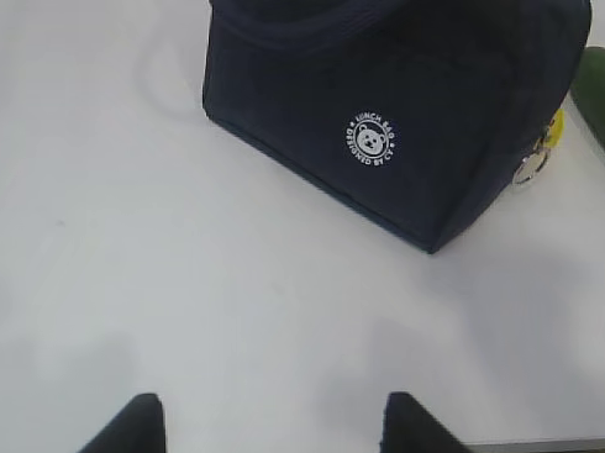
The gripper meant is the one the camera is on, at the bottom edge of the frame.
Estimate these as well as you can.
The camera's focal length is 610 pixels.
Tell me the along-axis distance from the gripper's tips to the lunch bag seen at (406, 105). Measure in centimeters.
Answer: 24 centimeters
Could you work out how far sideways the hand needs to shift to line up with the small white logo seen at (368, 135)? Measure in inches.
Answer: right 2 inches
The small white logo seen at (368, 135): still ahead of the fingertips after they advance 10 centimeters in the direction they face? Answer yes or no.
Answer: yes
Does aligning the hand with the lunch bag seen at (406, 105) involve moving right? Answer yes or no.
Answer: yes
